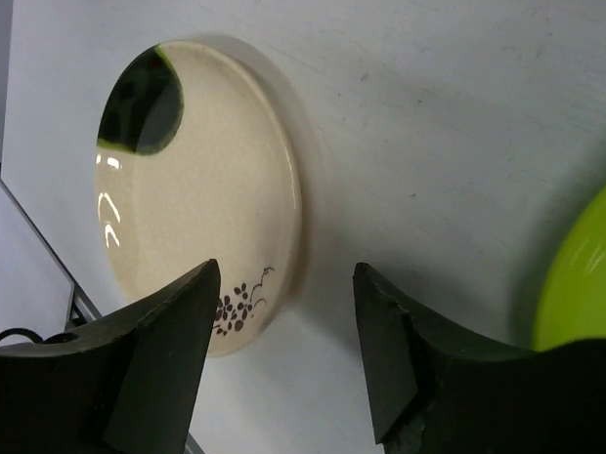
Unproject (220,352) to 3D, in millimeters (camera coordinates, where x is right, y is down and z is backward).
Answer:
(-39, 60, -181)

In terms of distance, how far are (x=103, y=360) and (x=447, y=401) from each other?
0.056 meters

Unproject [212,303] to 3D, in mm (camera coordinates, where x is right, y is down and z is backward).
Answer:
(-33, 28, -139)

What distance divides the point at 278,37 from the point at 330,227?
8.4 centimetres

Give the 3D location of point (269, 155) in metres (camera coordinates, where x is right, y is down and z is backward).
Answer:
(-0.014, -0.030, -0.162)

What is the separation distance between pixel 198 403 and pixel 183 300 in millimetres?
154

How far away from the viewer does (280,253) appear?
164mm

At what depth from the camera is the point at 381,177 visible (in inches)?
5.58

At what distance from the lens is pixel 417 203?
13.5 centimetres

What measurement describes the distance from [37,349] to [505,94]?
13.3cm

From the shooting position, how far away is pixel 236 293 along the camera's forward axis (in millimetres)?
186

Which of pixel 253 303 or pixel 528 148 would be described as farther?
pixel 253 303

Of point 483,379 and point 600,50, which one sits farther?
point 600,50

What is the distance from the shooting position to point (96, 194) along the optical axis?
230 millimetres

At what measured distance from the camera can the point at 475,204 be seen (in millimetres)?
124

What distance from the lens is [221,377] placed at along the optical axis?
0.696 ft

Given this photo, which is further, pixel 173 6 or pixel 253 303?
pixel 173 6

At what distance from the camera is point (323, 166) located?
156 mm

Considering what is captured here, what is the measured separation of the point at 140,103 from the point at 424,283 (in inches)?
6.56

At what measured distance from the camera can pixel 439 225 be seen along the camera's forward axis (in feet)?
0.432

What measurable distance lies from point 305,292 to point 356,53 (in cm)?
9.9

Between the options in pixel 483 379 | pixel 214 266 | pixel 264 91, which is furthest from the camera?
pixel 264 91

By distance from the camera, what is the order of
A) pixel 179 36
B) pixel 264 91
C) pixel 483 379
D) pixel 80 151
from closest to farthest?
pixel 483 379 < pixel 264 91 < pixel 179 36 < pixel 80 151
